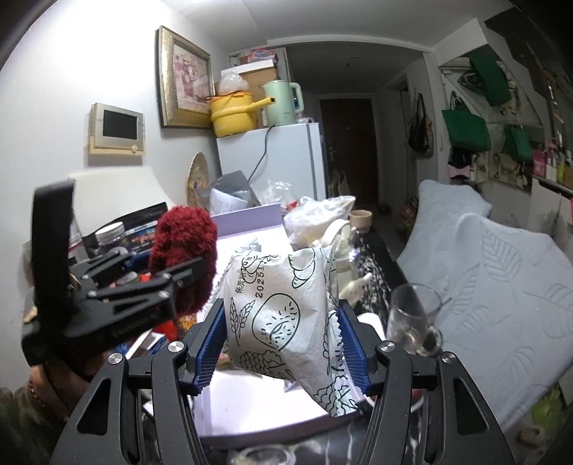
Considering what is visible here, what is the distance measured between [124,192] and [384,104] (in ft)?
11.806

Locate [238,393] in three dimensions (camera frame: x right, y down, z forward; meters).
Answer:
(-0.070, 0.241, 0.290)

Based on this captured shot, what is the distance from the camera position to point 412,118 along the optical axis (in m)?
1.705

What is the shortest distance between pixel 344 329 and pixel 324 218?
1.379 feet

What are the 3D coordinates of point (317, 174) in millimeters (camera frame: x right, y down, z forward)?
(168, -336, 1016)

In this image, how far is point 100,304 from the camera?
0.104 metres

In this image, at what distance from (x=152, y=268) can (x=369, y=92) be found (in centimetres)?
410.8

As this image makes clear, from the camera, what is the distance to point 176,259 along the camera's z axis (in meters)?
0.178

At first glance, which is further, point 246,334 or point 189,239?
point 189,239

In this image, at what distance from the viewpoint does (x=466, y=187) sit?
58.3 cm

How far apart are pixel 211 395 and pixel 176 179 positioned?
31.32 inches

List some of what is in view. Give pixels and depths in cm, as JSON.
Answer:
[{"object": "open lavender box", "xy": [250, 404], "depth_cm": 27.1}, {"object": "printed white packet", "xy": [283, 315], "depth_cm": 9.3}]

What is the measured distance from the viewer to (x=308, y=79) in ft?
7.676

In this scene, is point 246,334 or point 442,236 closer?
point 246,334

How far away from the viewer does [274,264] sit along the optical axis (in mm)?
101

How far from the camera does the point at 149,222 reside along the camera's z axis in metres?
0.418

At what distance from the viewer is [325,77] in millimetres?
2265

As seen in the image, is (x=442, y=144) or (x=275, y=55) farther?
(x=442, y=144)
